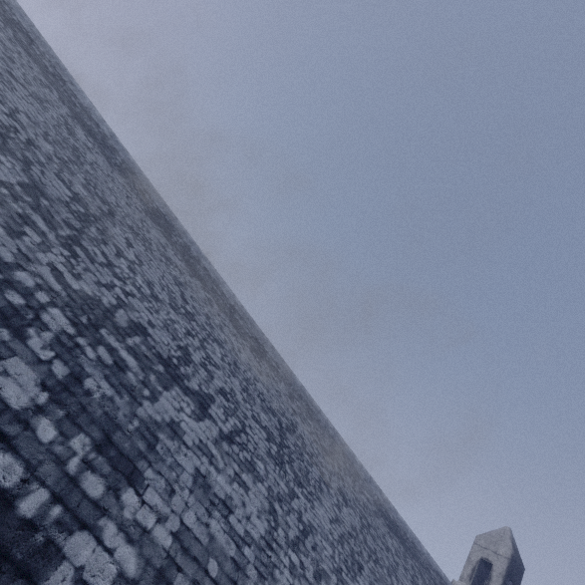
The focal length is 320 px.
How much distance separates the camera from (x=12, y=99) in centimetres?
734

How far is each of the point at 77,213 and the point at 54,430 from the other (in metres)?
4.85

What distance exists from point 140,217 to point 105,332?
4984mm

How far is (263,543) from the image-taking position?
5.66 metres

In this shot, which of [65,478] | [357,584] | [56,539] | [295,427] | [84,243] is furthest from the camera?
[295,427]

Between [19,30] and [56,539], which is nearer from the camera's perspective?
[56,539]

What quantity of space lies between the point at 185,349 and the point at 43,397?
10.9 ft

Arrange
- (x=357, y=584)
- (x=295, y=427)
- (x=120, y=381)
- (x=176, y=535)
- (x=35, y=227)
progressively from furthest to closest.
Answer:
(x=295, y=427), (x=357, y=584), (x=35, y=227), (x=120, y=381), (x=176, y=535)

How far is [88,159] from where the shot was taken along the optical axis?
8756 millimetres

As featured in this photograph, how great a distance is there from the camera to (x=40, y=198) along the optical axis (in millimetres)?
6205

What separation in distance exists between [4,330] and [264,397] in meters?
6.33

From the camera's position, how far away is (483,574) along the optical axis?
47.7 feet

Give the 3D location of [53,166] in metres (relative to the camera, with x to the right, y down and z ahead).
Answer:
(-5.37, -2.80, 7.19)

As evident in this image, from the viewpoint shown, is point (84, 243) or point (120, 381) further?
point (84, 243)

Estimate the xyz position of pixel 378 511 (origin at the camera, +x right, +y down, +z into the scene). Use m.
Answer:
(3.01, 7.74, 11.15)

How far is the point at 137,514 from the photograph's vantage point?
13.5 ft

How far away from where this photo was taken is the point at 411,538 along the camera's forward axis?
12.3 metres

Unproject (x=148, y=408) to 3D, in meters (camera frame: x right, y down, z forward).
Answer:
(-2.40, 1.93, 5.30)

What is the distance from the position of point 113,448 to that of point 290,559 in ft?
13.5

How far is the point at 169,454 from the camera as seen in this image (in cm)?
508

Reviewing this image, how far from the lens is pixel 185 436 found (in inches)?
221

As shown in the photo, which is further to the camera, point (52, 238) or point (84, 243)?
point (84, 243)

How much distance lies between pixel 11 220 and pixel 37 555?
15.9 feet
